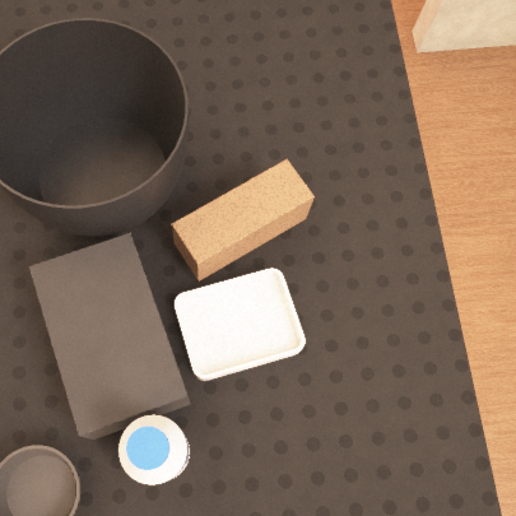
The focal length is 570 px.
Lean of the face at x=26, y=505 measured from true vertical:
90 degrees
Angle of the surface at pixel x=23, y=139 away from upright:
20 degrees
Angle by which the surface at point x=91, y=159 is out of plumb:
90 degrees
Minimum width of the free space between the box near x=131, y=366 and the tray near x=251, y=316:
0.5 inches
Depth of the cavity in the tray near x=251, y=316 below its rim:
0.5 inches
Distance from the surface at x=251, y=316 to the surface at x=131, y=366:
5.3 inches
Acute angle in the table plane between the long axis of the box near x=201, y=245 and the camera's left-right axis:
33 degrees
